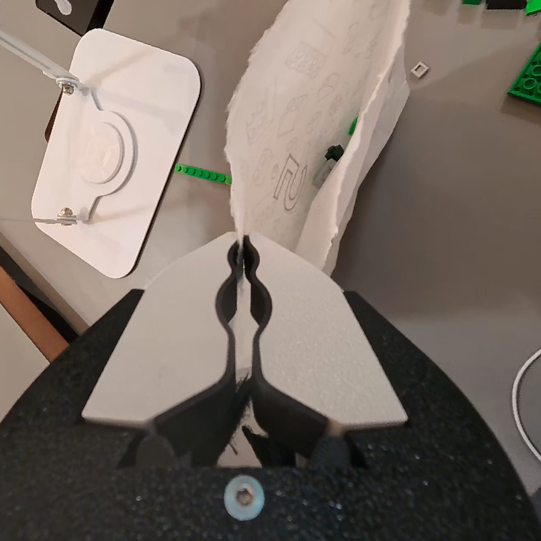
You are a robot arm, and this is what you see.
### the depth at point (199,124)? Tell me briefly.
That's 30.4 centimeters.

### At what distance from the camera does point (259,409) appear? Tell me briefly.
7.6 centimeters.

### How far into the scene is point (390,346), counting from the camera? Tell me briefly.
It's 8.2 centimeters away.

### Not the pixel distance, the real one: how far is point (19,60) from point (50,299)? Tell me briefly.
Around 28.8 centimeters.

### What's the camera depth reading for point (19,60)? Tell me briefly.
Estimated at 37.4 centimeters.

### Estimate depth: point (391,318). Tell me briefly.
26.4 centimeters from the camera.

### How far would I have to move to get from point (390,346) to point (141,254) in a straight line? Tell me briefly.
About 30.2 centimeters.

